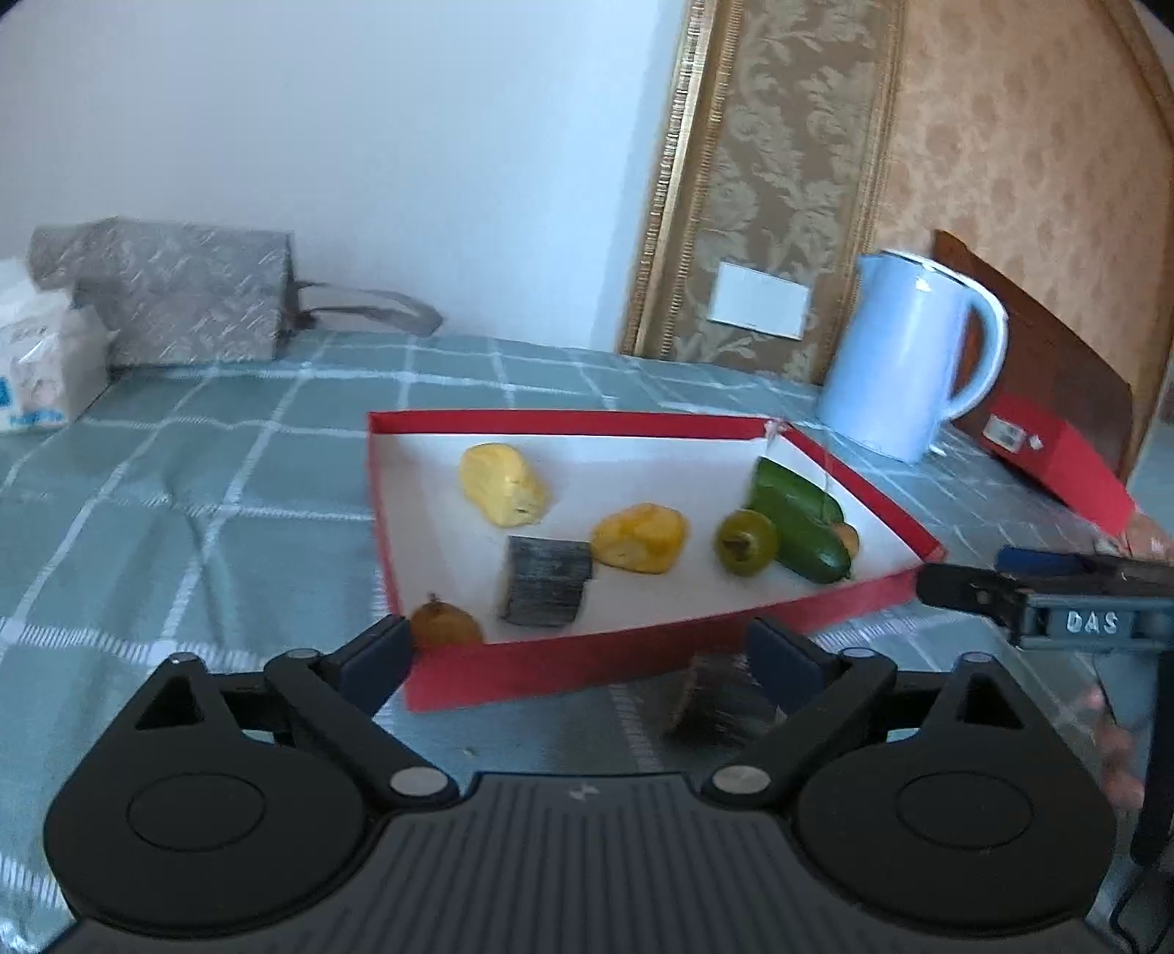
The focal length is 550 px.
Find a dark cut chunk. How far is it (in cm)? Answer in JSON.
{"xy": [545, 579], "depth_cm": 20.4}
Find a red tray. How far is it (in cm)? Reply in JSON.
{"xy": [587, 664], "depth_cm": 18.7}
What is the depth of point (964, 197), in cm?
83.5
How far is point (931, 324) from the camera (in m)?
0.510
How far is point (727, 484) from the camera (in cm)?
37.6
